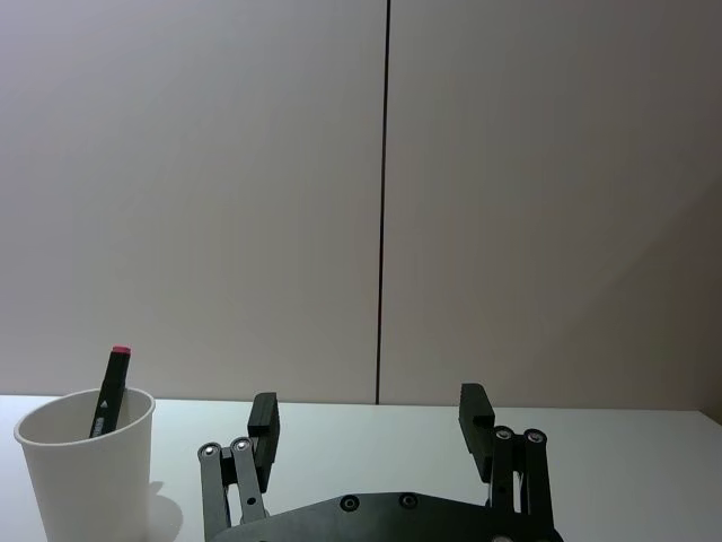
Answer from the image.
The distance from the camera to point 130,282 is 559 mm.
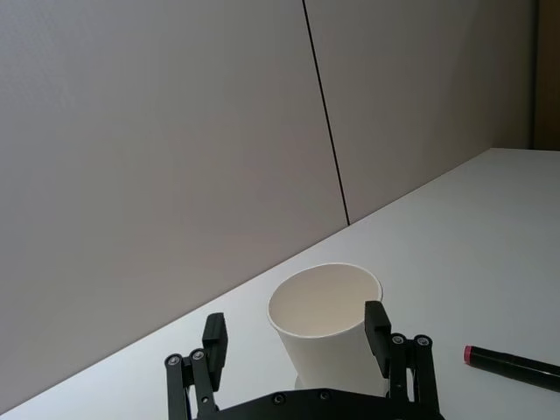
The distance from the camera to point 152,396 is 357 mm.
